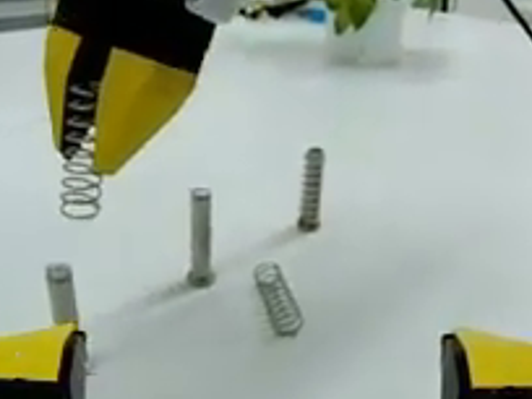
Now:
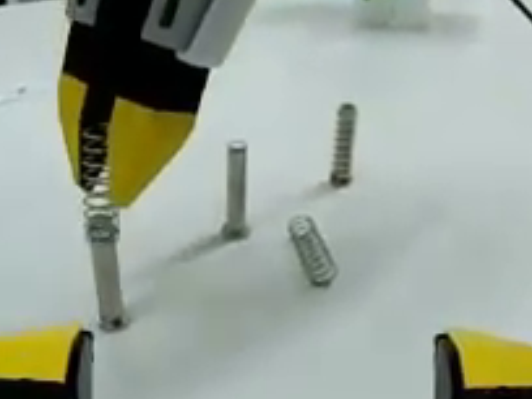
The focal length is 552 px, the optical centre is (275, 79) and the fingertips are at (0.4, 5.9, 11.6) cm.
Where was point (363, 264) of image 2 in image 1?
[331, 312]
